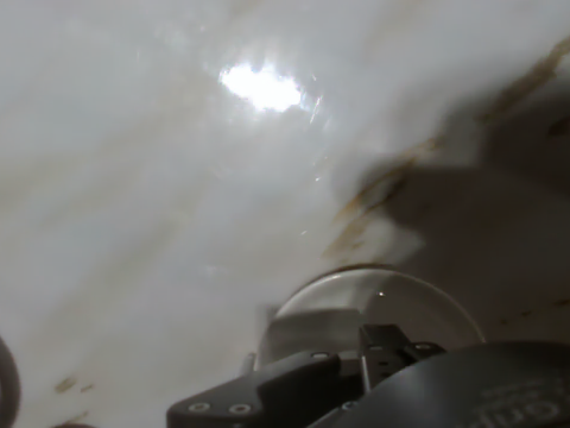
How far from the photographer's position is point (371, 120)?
23.3 centimetres

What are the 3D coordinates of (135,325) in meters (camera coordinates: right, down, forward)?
(-0.069, 0.051, 0.249)

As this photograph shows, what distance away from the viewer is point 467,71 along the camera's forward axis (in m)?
0.228

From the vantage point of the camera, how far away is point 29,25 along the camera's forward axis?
235 millimetres

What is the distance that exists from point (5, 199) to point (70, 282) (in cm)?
4.7

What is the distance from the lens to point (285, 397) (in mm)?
122

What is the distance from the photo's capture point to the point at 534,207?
233mm

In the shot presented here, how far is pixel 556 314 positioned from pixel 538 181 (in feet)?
0.197

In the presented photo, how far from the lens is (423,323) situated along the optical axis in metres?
0.236

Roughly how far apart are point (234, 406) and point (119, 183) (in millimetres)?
156

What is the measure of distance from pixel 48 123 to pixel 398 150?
0.155 metres

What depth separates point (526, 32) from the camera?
0.739 ft

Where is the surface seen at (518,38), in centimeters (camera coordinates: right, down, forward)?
(9.8, -7.3, 22.6)

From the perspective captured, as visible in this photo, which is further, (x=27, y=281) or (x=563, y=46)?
(x=27, y=281)

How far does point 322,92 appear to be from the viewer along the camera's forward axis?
233 mm

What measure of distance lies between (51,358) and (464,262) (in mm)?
195

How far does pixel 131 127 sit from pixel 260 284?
0.297 feet

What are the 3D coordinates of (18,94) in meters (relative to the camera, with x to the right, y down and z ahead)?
(-0.118, -0.053, 0.239)

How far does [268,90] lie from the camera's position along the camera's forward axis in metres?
0.234
